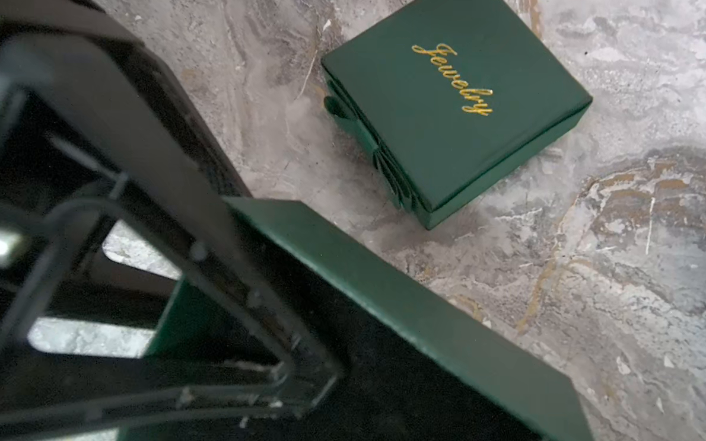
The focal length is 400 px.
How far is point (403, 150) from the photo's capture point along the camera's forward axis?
165 mm

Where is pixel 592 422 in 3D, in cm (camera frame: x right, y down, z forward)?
(10.1, 7.9, 15.2)

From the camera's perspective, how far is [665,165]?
0.606 feet

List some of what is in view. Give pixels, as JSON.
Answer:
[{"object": "open dark green cardboard box", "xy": [437, 301]}]

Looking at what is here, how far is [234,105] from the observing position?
8.95 inches

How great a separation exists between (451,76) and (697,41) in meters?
0.151

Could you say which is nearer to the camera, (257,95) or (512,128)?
(512,128)

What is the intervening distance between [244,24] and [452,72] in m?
0.134

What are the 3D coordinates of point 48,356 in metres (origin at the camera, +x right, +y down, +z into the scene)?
(-0.049, 0.021, 0.069)

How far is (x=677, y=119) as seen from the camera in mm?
192

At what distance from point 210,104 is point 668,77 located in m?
0.244

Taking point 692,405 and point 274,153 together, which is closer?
point 692,405

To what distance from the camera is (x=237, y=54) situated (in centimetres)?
23.8

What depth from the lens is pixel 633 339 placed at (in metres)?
0.161

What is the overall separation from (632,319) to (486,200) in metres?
0.082

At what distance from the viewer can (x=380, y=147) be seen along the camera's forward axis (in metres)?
0.169

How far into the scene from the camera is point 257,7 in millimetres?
248

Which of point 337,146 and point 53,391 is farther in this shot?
point 337,146
